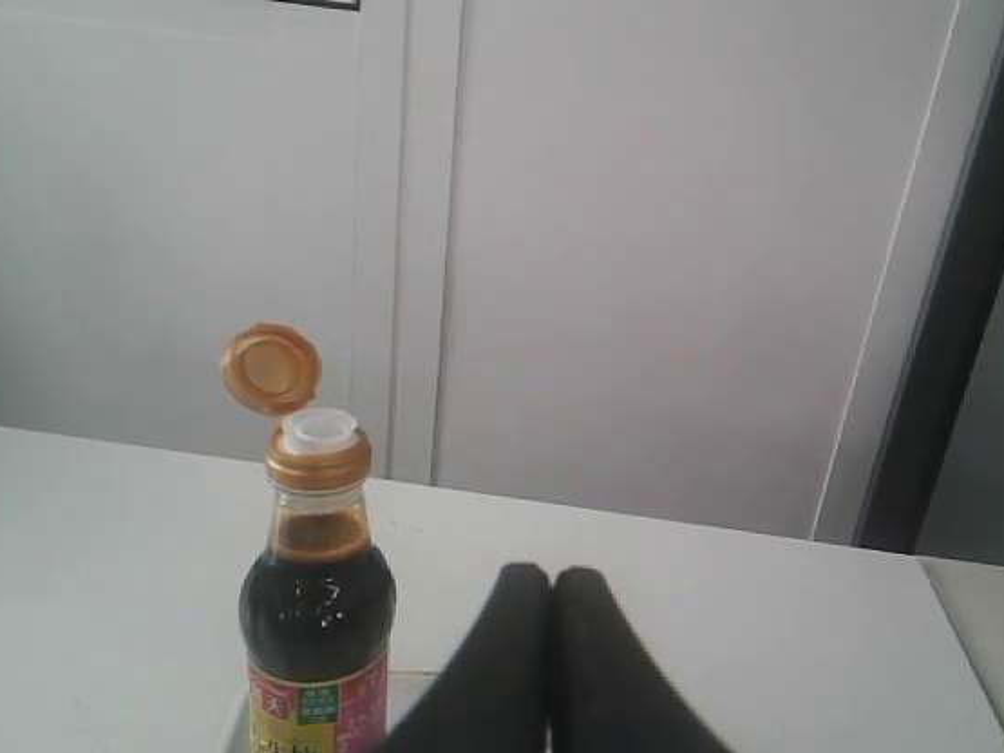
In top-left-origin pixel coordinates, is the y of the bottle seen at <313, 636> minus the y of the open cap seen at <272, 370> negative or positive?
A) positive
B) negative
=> A) positive
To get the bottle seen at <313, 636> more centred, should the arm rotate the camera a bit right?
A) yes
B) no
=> B) no
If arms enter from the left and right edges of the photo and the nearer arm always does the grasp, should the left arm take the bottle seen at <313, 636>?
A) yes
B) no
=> A) yes
